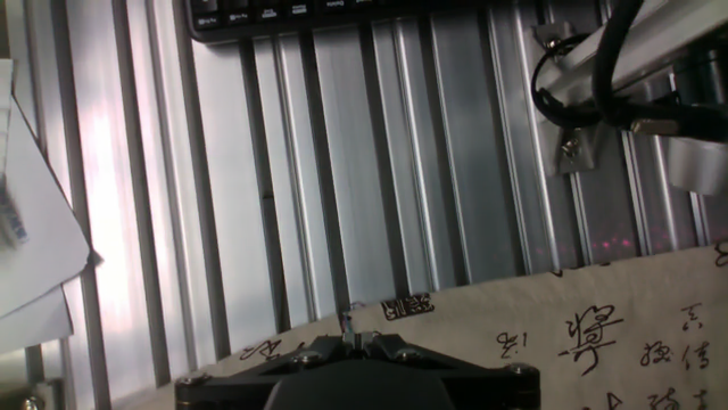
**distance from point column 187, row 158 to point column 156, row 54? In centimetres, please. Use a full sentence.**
In the real scene, point column 187, row 158 and point column 156, row 54 are separated by 7.2 cm, point to point.

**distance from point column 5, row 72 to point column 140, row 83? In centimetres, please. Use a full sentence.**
In the real scene, point column 5, row 72 and point column 140, row 83 are separated by 8.6 cm, point to point.

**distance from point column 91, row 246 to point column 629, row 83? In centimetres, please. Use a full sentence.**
In the real scene, point column 91, row 246 and point column 629, row 83 are separated by 32.5 cm, point to point.

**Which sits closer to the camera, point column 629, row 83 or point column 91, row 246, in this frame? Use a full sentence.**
Checking point column 629, row 83 against point column 91, row 246, the one with less depth is point column 629, row 83.

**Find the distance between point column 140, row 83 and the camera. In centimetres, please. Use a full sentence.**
The camera sees point column 140, row 83 at a depth of 33.8 cm.

